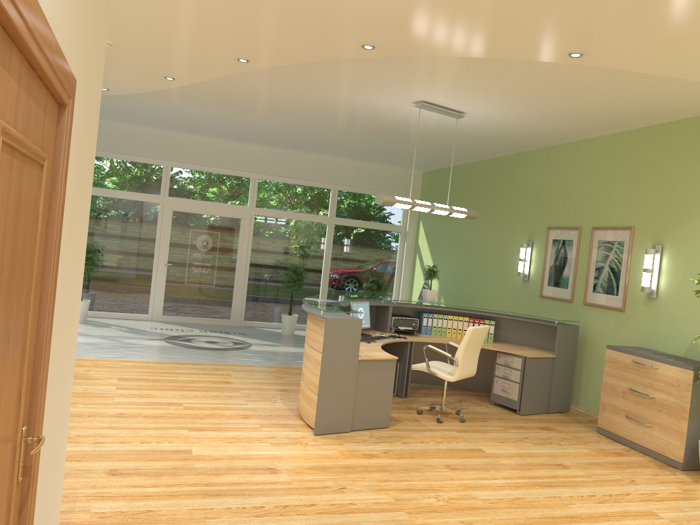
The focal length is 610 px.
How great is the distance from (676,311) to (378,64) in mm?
4029

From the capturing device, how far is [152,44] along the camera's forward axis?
5.44 metres

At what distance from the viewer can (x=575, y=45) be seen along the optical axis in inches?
173

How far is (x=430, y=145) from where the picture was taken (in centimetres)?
963

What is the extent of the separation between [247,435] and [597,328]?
456cm

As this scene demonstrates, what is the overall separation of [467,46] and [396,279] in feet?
27.8

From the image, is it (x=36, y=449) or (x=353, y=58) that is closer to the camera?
(x=36, y=449)

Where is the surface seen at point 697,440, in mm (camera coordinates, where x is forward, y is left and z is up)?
(5655, -3243, -1661)

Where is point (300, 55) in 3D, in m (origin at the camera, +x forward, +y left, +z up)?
(5.28, 0.43, 1.81)

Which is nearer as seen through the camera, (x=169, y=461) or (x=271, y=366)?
(x=169, y=461)

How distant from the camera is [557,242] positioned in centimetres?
836

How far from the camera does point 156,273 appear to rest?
11.3 metres

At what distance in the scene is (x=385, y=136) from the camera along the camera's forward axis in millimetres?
9301

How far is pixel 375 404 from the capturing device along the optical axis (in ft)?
19.3

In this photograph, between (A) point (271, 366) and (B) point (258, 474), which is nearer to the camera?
(B) point (258, 474)

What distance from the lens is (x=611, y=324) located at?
726cm

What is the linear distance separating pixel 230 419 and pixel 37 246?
443 cm

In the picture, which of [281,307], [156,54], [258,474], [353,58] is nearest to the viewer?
[258,474]

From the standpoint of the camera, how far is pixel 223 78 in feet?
22.8

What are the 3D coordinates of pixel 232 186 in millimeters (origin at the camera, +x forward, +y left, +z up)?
(11684, 2273, 1456)

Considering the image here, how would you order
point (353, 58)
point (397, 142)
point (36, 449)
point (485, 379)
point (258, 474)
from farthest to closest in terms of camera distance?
point (397, 142)
point (485, 379)
point (353, 58)
point (258, 474)
point (36, 449)

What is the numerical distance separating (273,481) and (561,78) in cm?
433

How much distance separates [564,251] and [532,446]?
3212 millimetres
